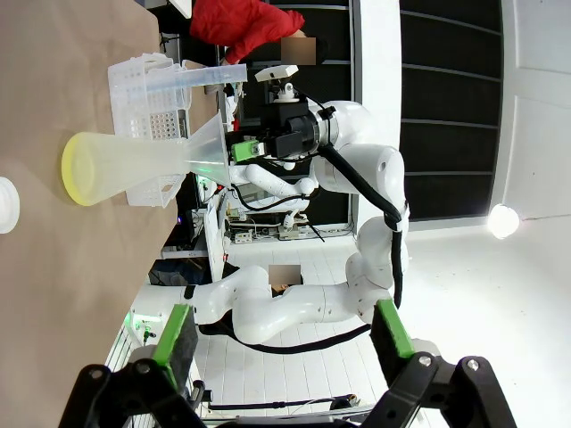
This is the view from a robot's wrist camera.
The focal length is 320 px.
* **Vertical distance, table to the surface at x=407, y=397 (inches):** 12
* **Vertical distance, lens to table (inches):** 10
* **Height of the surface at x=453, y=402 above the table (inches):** 13
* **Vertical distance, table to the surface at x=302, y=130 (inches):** 13
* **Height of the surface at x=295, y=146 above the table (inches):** 12
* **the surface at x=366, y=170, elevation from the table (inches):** 17
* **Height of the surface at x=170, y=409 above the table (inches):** 9
